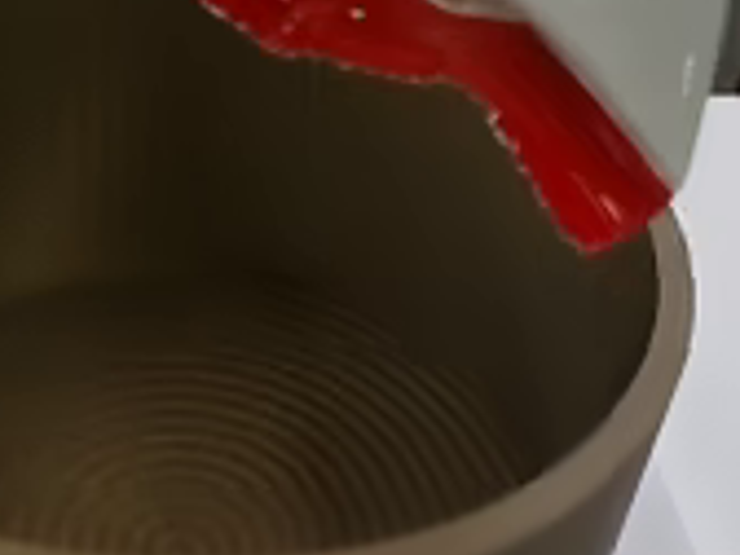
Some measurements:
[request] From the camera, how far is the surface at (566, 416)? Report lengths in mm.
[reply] Approximately 286 millimeters.
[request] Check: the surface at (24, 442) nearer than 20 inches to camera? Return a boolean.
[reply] True
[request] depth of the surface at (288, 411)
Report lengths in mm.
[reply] The depth is 335 millimeters.
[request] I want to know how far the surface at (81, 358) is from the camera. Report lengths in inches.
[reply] Somewhere near 13.0 inches.
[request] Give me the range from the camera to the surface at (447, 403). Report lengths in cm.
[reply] Estimated at 32.5 centimeters.
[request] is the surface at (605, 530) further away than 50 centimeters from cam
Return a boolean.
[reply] False
